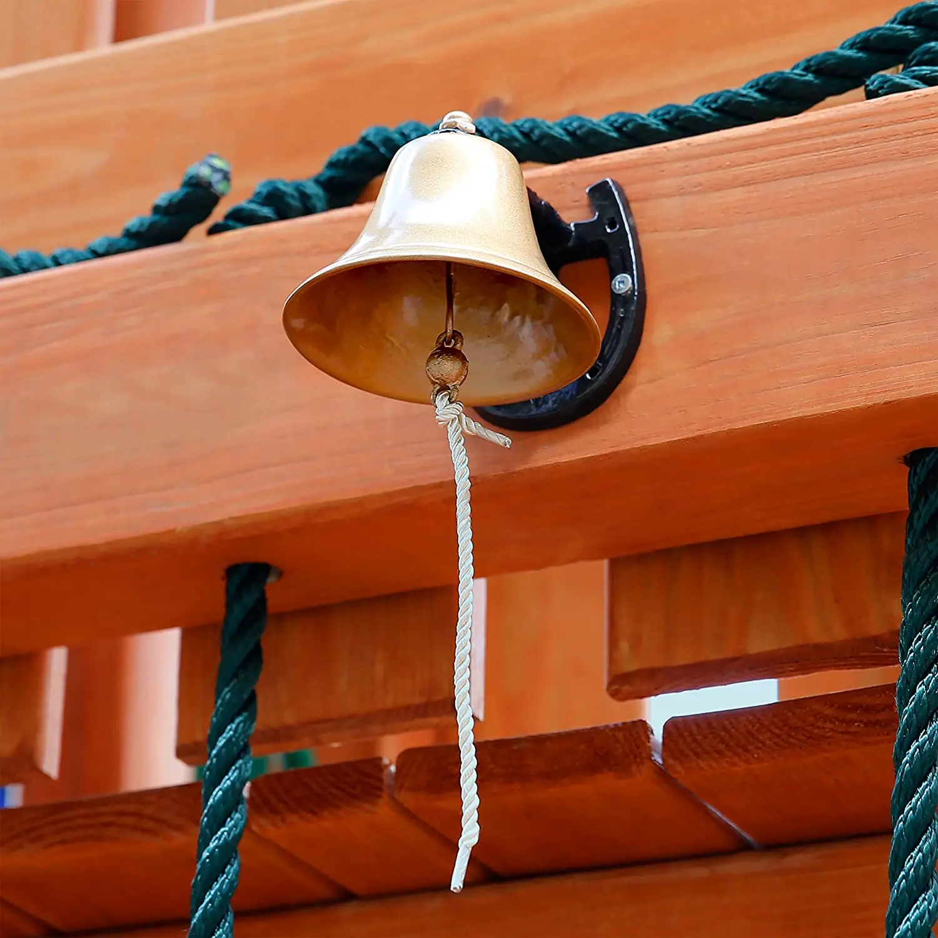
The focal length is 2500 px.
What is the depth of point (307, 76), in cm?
149.5
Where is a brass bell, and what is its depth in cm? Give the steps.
Location: (438, 255)
Edges: (289, 297), (573, 294)
Span in pixels = √((573 - 289)² + (297 - 294)²) = 284 px
Physical span ≈ 13.9 cm
Depth = focal length × physical span / span in pixels = 2500 × 13.9 / 284 = 122.4 cm
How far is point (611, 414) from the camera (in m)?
1.211
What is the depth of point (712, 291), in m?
1.212
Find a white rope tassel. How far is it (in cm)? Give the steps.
Location: (465, 620)
Edges: (458, 403), (461, 887)
Span in pixels = √((461 - 458)² + (887 - 403)²) = 484 px
Physical span ≈ 21.4 cm
Depth = focal length × physical span / span in pixels = 2500 × 21.4 / 484 = 110.5 cm
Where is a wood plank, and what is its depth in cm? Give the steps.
Location: (563, 802)
Edges: (394, 785), (740, 842)
Span in pixels = √((740 - 394)² + (842 - 785)²) = 351 px
Physical span ≈ 19.1 cm
Depth = focal length × physical span / span in pixels = 2500 × 19.1 / 351 = 136.0 cm
